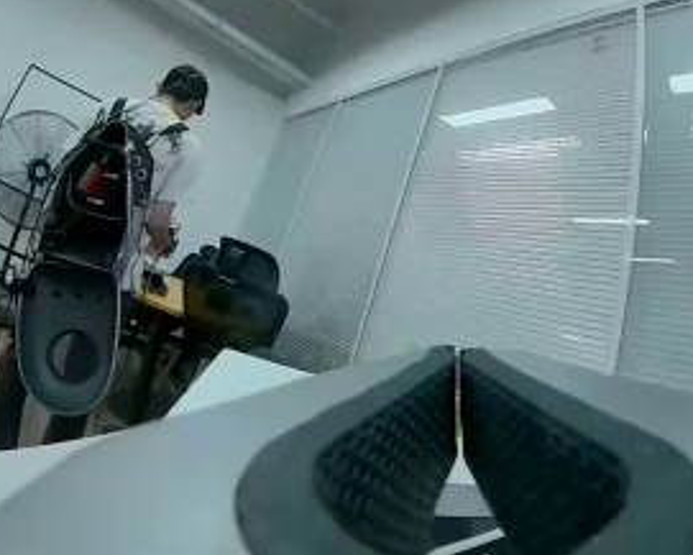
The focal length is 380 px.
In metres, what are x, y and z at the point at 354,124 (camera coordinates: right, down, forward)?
(0.021, -1.052, 2.570)

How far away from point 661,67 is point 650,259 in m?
0.69

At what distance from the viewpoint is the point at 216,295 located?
188.6 cm

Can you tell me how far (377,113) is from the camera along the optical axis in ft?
7.68

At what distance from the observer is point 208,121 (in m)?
3.57

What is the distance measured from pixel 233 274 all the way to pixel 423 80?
1467 mm

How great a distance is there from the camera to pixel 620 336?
981 mm

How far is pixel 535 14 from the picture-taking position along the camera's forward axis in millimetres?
1374

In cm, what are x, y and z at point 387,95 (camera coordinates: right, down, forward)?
(22.7, -115.5, 229.7)

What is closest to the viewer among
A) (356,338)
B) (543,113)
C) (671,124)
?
(671,124)

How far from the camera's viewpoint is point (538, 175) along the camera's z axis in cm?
128.8

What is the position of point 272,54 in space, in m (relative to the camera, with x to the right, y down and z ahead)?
(-0.772, -1.951, 3.187)

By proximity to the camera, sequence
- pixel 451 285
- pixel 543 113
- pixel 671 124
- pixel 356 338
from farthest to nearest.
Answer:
1. pixel 356 338
2. pixel 451 285
3. pixel 543 113
4. pixel 671 124

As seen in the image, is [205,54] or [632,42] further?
[205,54]

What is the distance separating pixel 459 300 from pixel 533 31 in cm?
125.0

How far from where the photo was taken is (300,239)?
2810 mm

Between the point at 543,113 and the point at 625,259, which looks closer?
the point at 625,259

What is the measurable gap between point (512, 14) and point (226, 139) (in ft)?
9.79

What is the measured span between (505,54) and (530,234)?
3.077 feet

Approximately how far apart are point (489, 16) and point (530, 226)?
4.139ft

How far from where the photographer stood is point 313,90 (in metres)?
3.35

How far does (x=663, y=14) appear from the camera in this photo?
33.70 inches

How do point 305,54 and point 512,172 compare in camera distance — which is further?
point 305,54
